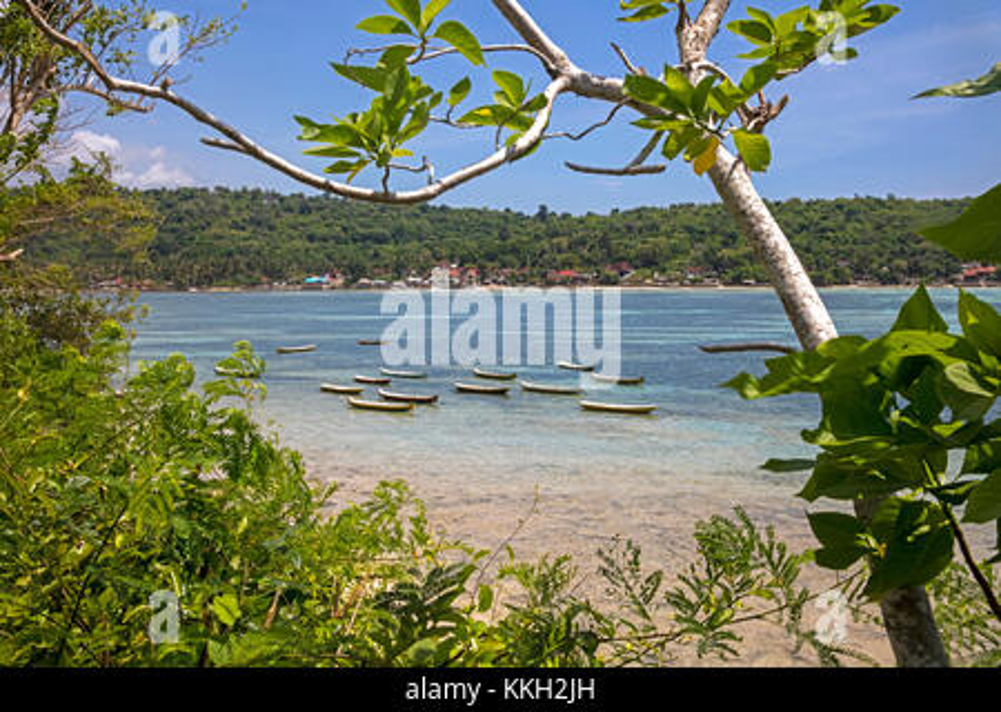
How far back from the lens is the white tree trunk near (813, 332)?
~133.4 inches.

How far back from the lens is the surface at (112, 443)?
~134.7 inches.

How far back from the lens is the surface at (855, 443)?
~127.5 inches.

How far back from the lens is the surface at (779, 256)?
~134.2 inches.

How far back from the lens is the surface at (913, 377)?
~128.1 inches.

